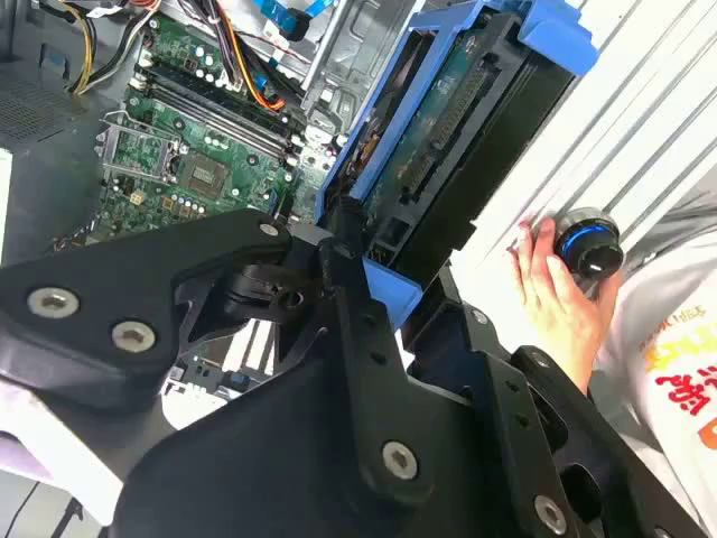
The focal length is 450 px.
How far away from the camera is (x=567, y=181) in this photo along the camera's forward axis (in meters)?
0.459

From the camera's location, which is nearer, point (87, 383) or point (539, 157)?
point (87, 383)

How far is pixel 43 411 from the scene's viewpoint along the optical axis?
60 mm

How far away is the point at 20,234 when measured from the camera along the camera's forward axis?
353 millimetres

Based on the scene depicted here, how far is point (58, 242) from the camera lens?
1.386 feet

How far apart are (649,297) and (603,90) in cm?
29.3

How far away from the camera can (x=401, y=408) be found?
0.072 m

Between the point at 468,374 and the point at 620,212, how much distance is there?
463 millimetres

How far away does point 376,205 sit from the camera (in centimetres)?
13.8

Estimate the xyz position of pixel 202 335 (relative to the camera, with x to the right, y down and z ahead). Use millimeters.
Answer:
(-36, 16, 104)

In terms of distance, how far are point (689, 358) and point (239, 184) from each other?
0.615 m

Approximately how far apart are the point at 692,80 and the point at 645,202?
121 millimetres

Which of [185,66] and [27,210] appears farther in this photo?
[185,66]

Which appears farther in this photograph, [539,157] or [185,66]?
[539,157]

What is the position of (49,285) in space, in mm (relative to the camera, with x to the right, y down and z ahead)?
(-45, 3, 65)

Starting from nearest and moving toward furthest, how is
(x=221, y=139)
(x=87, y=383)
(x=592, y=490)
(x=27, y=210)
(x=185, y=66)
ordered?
(x=87, y=383) < (x=592, y=490) < (x=27, y=210) < (x=185, y=66) < (x=221, y=139)

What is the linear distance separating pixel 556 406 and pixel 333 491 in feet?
0.210

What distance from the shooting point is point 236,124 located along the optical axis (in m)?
0.413

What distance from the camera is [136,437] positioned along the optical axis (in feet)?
0.208

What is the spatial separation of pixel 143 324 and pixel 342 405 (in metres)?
0.033

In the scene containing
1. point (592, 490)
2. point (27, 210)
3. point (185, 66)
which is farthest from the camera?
point (185, 66)

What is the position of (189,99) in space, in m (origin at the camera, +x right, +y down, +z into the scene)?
(-0.151, -0.153, 0.402)

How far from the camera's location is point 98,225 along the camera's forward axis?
18.78 inches
